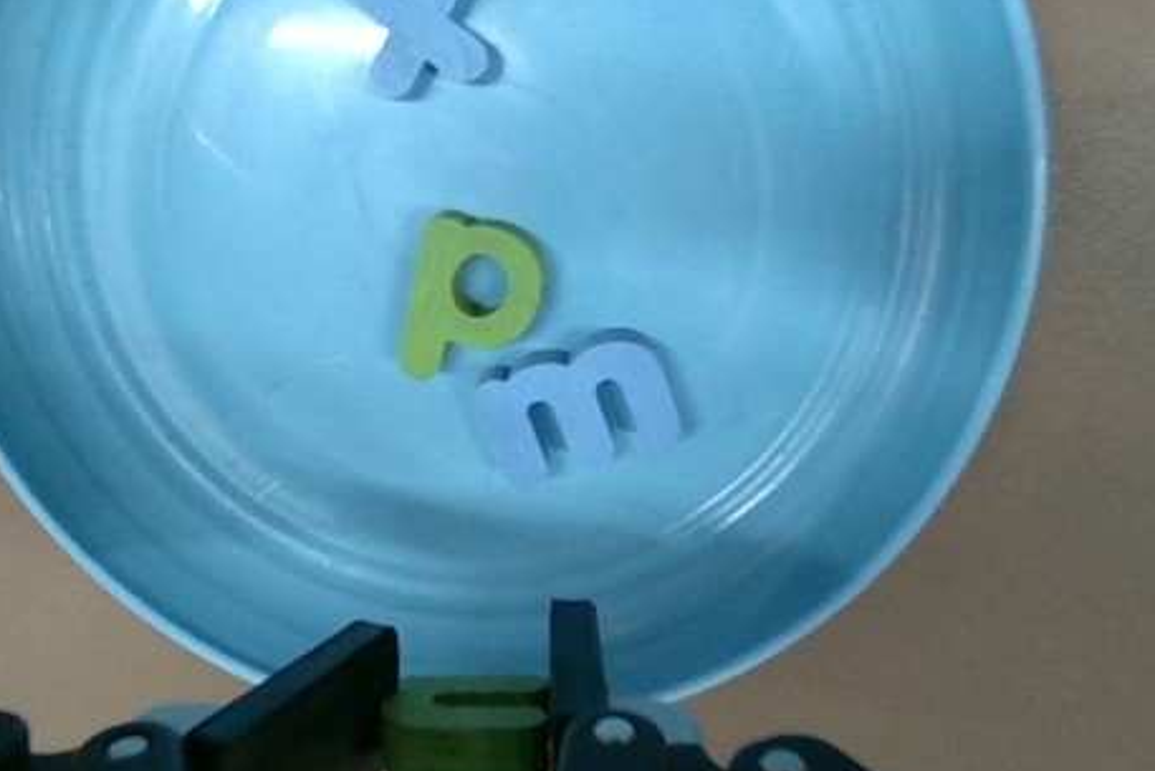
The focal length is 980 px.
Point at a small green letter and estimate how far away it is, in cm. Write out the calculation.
Location: (446, 317)
Endpoints: (412, 291), (536, 315)
Span in pixels = √((536 − 412)² + (315 − 291)²) = 126 px
Actual span ≈ 2.4 cm
Distance = focal length × actual span ÷ span in pixels = 980 × 2.4 ÷ 126 = 18.7 cm
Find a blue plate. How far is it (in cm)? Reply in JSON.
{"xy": [736, 89], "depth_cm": 17.4}
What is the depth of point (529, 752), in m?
0.133
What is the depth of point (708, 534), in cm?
19.0
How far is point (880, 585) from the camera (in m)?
0.202
